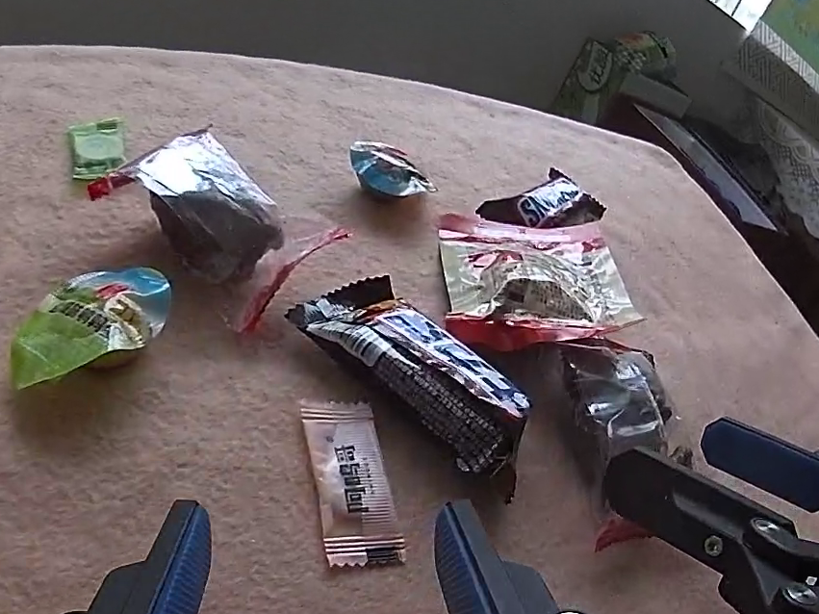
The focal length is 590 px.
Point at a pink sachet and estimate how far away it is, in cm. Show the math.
Location: (351, 481)
Edge pixels: (314, 490), (387, 478)
Span in the image = √((387 - 314)² + (490 - 478)²) = 74 px
Real span ≈ 2.0 cm
Depth = focal length · real span / span in the image = 590 · 2.0 / 74 = 15.9 cm
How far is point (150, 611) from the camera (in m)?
0.081
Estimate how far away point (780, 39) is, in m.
0.836
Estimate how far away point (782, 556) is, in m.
0.088
